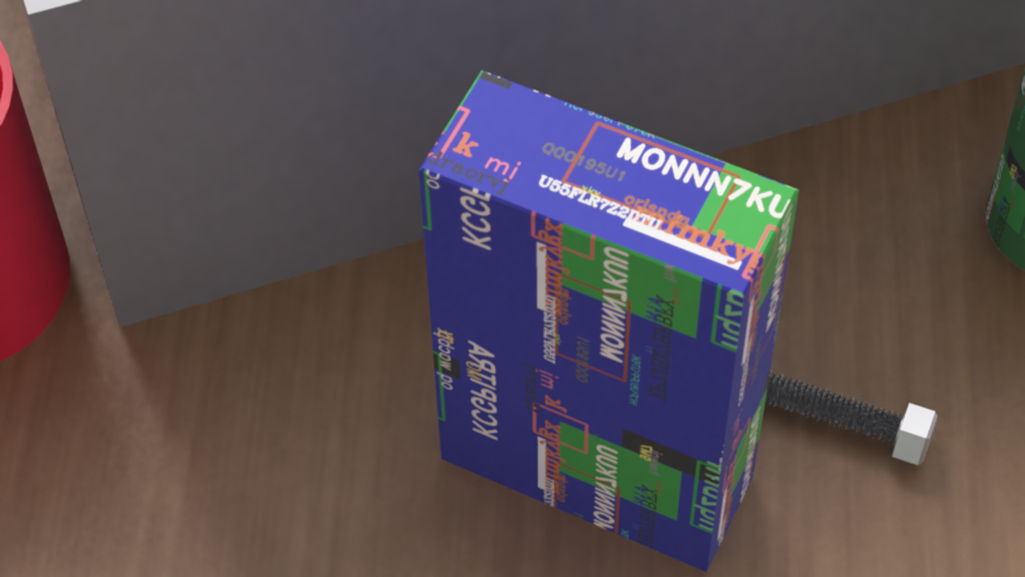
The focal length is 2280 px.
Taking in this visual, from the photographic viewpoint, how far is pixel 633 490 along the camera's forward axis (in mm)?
727

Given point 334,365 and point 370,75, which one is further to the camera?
point 334,365

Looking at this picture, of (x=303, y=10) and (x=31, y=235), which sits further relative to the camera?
(x=31, y=235)

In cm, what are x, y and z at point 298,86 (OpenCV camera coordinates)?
(-6.8, -6.5, 72.9)

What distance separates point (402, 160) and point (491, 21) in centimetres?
6.9

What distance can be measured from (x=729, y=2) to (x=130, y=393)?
0.245 m

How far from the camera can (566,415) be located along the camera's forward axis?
0.708 meters

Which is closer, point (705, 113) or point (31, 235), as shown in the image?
point (31, 235)

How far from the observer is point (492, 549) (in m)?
0.755

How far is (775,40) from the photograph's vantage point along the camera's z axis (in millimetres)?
797

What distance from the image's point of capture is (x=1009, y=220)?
0.796 m

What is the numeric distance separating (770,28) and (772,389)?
0.413ft

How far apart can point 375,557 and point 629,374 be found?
0.132 metres

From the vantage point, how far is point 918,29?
0.822 m

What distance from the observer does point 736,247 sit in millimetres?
618

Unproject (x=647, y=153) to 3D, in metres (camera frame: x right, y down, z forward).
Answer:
(0.038, -0.038, 0.636)

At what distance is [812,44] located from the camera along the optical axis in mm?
807

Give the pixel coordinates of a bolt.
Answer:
[846,413]
